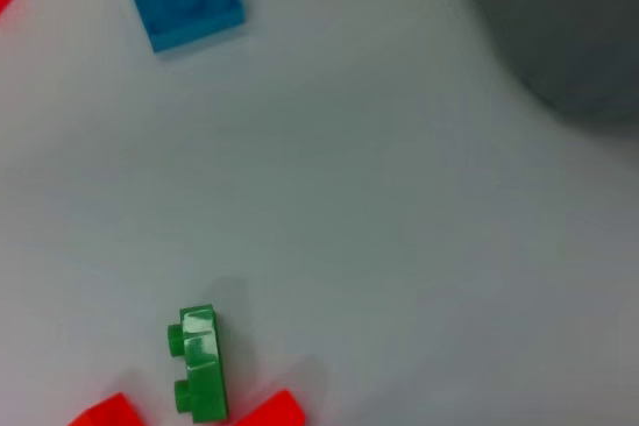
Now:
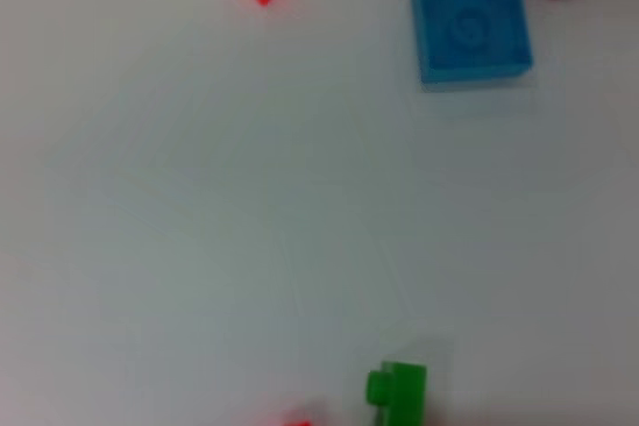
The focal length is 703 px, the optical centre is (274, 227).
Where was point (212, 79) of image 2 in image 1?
out of view
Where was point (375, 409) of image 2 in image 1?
[186, 362]
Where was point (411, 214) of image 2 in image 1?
[178, 174]
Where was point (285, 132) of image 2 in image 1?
[40, 132]
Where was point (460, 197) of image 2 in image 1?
[220, 146]
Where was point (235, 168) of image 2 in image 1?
out of view
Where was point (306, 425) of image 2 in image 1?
[119, 396]
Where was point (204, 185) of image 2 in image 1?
out of view
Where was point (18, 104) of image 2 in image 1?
out of view
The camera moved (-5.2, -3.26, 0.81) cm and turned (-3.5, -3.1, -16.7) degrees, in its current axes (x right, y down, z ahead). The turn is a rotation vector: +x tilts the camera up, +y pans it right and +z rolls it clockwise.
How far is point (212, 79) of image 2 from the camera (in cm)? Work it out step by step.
Same point in image 1: out of view, so can't triangulate
Depth by eye ≈ 22.0 cm
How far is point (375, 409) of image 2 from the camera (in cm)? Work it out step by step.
Same point in image 1: (186, 362)
Lens distortion: small
With the camera's turn undone = (186, 362) rotated by (3.5, 3.1, 16.7) degrees = (196, 293)
Parallax in x = 196 - 375 = -179 px
Pixels from centre = 196 - 274 = -78 px
Depth = (focal length * move right - pixels from centre * move ahead) / parallax = (703 * (-5.2) - (-78) * 0.81) / (-179) = (-3655.6 - (-63.18)) / (-179) = -3592.42 / (-179) = 20.1 cm
